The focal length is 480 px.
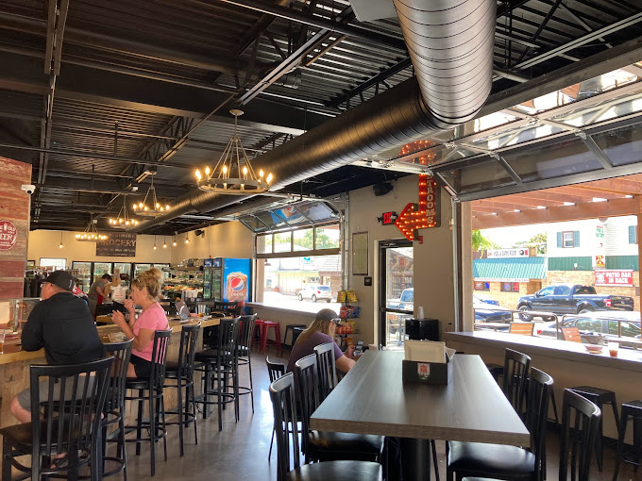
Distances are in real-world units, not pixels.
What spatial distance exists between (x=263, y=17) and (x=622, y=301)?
20.7 feet

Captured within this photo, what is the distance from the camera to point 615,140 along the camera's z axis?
4785 millimetres

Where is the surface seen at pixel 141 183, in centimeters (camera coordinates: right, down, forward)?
(-408, -129, 1083)

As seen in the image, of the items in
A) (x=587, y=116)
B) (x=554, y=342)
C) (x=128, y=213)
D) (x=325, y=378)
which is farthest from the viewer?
(x=128, y=213)

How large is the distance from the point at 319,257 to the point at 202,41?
23.1 feet

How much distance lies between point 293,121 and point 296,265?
698 centimetres

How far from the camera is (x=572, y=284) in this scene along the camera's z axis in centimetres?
790

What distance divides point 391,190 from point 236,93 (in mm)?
4163

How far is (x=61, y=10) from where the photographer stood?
121 inches

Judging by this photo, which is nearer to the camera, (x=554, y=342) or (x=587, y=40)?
(x=587, y=40)

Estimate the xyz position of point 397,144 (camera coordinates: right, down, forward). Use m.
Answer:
(0.68, -0.85, 4.25)

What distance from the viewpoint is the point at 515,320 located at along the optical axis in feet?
25.0

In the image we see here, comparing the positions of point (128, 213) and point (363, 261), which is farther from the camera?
point (128, 213)

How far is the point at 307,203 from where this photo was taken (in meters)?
10.6

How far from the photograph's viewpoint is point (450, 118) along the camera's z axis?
11.6ft

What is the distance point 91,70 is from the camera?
4824 mm

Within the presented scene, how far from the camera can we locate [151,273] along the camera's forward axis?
4793mm

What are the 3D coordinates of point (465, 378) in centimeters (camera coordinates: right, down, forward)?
(95, 90, 312)

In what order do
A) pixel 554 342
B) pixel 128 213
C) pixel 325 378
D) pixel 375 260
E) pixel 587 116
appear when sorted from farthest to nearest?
pixel 128 213 > pixel 375 260 > pixel 554 342 > pixel 587 116 > pixel 325 378

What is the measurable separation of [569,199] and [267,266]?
851cm

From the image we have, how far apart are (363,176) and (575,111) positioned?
451 centimetres

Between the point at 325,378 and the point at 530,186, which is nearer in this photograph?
the point at 325,378

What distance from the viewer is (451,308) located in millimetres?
6898
